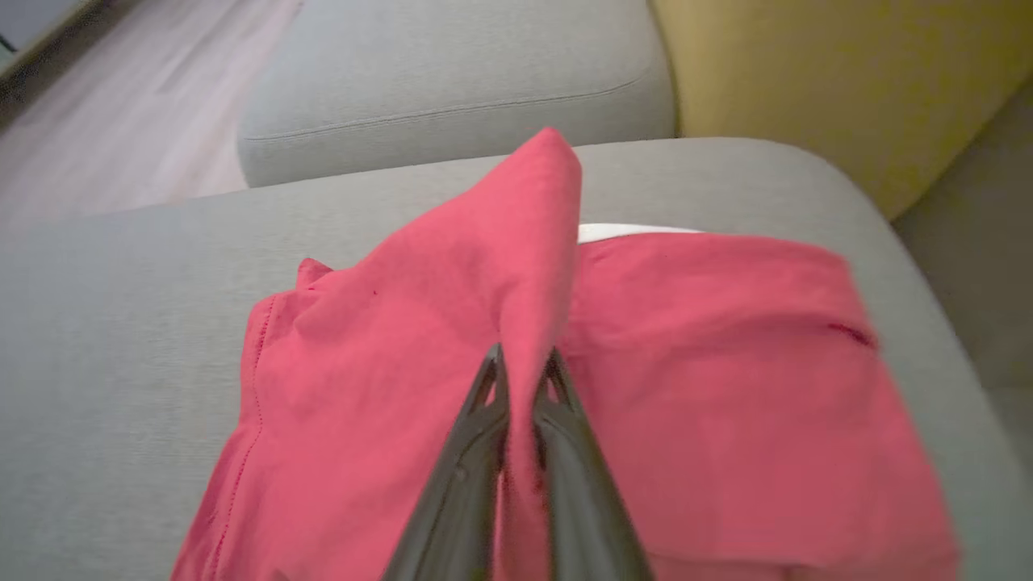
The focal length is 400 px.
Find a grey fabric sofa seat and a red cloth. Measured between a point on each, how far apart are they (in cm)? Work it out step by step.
Grey fabric sofa seat: pixel (403, 83), depth ≈ 46.2 cm
Red cloth: pixel (708, 329), depth ≈ 17.5 cm
Gap in the image plane ≈ 35.7 cm
Depth gap = 46.2 - 17.5 = 28.7 cm
Total distance = sqrt(gap in the image plane^2 + depth gap^2) = sqrt(35.7^2 + 28.7^2) = 45.8 cm
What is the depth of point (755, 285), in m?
0.19
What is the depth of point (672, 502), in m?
0.15
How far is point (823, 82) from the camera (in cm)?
33.9
